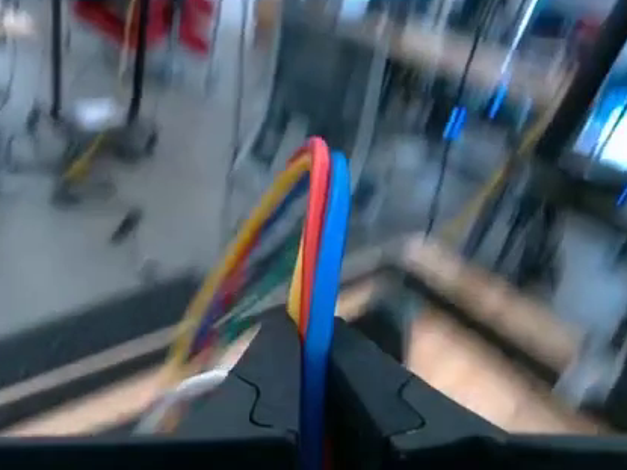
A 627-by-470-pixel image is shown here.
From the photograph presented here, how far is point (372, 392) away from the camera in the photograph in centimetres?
7.0

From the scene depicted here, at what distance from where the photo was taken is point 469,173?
9.130ft

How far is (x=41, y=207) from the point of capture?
214.3cm

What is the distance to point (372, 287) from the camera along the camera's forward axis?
0.749 metres

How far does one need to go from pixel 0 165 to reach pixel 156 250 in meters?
1.003

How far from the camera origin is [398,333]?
65.1 centimetres

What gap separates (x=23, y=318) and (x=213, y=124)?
2.331 m

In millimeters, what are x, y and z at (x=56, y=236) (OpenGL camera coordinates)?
(-1104, -6, -1998)

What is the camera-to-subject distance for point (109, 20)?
11.338ft

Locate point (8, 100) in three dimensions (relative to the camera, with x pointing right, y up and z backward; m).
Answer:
(-1.737, 0.768, -2.636)

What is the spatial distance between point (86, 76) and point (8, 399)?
344.6cm

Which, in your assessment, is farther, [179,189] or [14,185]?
[179,189]

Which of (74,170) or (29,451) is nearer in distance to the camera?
(29,451)

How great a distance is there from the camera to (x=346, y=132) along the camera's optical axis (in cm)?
171.7

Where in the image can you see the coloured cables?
[310, 333]

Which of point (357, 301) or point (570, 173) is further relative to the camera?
point (570, 173)

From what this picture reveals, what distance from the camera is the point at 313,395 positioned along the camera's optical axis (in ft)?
0.274

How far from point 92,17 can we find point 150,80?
2.065 feet
